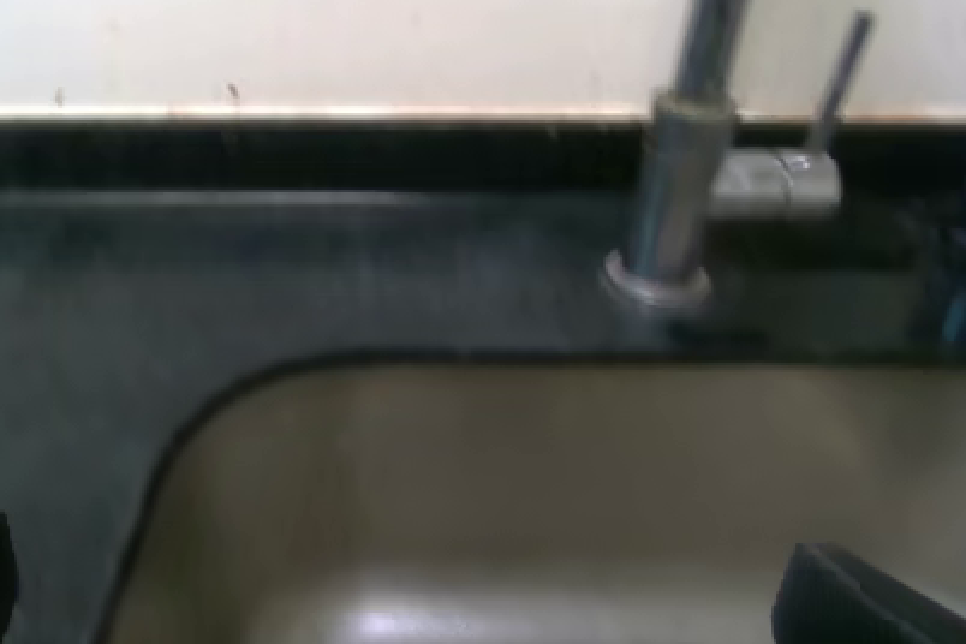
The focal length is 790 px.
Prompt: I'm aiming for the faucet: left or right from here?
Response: Right

